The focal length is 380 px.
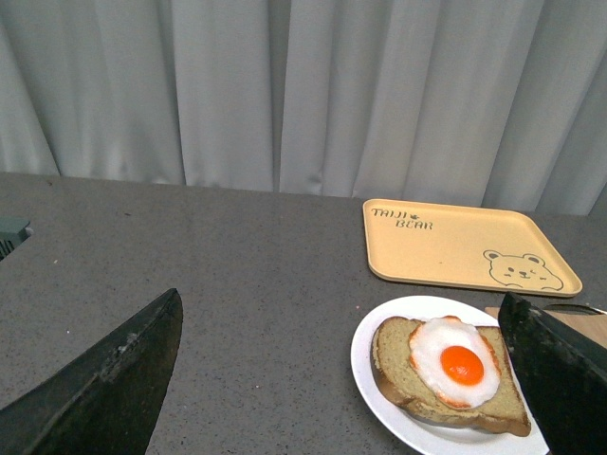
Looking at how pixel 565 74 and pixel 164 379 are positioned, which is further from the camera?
pixel 565 74

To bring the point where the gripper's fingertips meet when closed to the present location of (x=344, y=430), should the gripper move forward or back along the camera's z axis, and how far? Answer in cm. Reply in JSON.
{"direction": "forward", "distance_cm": 25.1}

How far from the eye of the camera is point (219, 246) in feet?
1.931

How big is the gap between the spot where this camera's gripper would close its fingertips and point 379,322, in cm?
36.0

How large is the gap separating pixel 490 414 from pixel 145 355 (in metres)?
0.358

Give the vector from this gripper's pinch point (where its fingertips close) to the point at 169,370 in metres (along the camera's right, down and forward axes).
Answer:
(-0.043, 0.015, -0.011)

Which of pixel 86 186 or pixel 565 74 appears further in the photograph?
pixel 86 186

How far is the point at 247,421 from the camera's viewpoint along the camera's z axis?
0.355 m

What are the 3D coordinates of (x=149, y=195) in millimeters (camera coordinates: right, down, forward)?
(-290, -70, 713)

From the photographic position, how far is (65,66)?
64.8cm

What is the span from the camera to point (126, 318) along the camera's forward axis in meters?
0.453

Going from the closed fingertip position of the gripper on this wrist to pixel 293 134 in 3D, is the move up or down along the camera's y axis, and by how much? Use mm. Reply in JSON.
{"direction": "up", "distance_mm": 195}

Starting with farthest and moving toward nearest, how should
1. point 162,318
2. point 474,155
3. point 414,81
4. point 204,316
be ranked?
point 474,155 → point 414,81 → point 204,316 → point 162,318

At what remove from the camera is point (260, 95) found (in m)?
0.646

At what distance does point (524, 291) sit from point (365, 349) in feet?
0.941

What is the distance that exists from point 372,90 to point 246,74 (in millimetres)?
212

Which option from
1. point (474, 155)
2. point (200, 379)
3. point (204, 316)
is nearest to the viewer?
point (200, 379)

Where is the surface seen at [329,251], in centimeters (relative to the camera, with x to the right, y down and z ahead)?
(4.2, 2.9, 59.8)

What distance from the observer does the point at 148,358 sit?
0.079 m

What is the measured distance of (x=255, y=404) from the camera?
1.213ft

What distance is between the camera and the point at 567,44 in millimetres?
588

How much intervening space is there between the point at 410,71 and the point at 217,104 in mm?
326

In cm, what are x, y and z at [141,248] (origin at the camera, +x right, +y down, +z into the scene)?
(-24.5, 2.4, 57.3)

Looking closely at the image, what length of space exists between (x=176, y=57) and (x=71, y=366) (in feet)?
2.134

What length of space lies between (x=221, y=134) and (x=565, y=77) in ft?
1.925

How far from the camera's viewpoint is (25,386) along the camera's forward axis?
0.373 m

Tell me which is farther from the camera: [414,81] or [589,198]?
[589,198]
